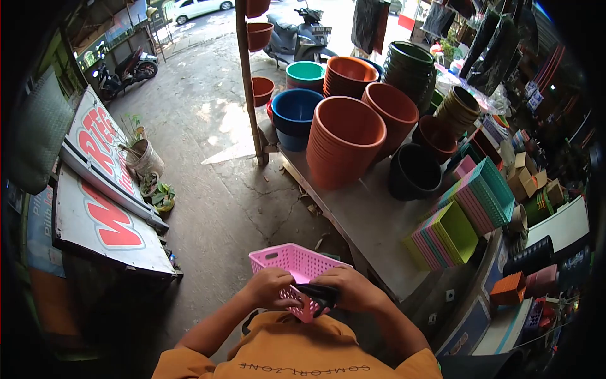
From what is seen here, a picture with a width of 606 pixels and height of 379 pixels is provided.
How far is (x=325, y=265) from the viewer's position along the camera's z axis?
52.5cm

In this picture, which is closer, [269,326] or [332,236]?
[269,326]

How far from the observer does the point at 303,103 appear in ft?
3.359

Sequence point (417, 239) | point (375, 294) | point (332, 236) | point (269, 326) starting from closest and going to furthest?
point (375, 294)
point (269, 326)
point (417, 239)
point (332, 236)

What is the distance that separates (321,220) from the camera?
1514mm

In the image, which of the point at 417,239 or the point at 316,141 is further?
the point at 417,239

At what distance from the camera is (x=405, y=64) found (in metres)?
0.775

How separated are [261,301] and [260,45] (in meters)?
0.942

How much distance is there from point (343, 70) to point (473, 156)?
1.182 m

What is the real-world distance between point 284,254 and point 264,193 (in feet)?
3.211

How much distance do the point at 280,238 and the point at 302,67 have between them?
120.8 cm

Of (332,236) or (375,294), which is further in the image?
(332,236)

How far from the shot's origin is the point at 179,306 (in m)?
1.086

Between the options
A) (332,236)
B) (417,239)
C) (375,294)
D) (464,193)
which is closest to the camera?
(375,294)

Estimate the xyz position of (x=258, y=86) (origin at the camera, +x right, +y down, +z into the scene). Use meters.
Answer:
(-0.258, -0.598, 0.969)

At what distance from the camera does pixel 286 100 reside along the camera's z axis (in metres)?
0.996

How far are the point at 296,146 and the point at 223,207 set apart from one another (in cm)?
82.2

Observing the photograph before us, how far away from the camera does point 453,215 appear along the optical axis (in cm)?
153.9

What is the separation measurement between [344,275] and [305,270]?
0.916 ft

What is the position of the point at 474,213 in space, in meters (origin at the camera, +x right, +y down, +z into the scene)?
(0.811, 0.106, 0.659)

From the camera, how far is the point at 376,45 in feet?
2.071

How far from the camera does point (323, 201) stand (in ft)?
3.530

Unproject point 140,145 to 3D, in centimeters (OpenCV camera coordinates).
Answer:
(-165.8, -46.8, 140.6)
